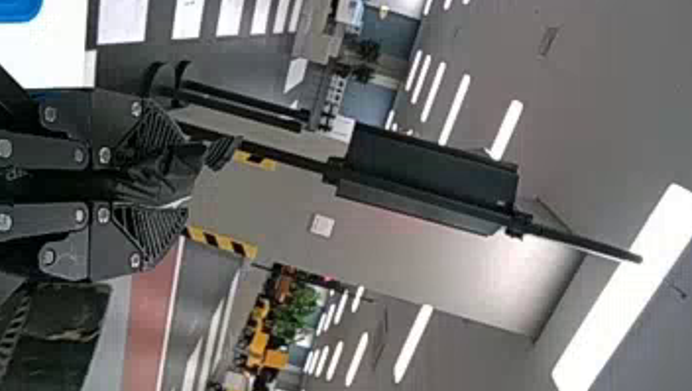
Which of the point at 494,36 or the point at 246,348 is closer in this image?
the point at 494,36

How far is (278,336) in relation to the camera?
9.013 meters

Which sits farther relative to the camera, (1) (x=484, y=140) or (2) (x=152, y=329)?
(1) (x=484, y=140)

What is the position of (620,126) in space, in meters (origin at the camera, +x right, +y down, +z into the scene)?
(1.603, -0.406, 2.562)

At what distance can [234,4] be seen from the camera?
319.4 cm

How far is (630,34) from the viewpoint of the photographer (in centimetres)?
271.2

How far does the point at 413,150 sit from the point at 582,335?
57.44 inches

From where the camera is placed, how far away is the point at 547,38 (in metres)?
3.876

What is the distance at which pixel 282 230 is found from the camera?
2567mm

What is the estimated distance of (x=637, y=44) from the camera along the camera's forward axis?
2602 millimetres

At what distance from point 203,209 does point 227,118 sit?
0.573 metres

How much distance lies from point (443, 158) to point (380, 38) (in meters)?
9.079

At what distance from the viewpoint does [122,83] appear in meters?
1.952

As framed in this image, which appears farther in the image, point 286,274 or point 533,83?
point 286,274

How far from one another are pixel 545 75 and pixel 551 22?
569 millimetres

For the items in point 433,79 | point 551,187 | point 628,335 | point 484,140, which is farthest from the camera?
point 433,79

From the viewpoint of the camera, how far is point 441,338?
4.241m

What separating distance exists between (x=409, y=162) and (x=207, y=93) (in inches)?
59.88

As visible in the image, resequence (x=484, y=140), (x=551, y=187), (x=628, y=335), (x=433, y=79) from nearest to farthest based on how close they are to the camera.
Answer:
(x=628, y=335), (x=551, y=187), (x=484, y=140), (x=433, y=79)

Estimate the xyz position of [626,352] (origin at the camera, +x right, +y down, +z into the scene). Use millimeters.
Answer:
(1265, 713, 2007)

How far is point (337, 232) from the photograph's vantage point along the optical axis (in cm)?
254.4

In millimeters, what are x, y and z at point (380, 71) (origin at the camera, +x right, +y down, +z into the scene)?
(817, -2996, 10249)

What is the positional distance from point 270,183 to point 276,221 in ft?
0.786
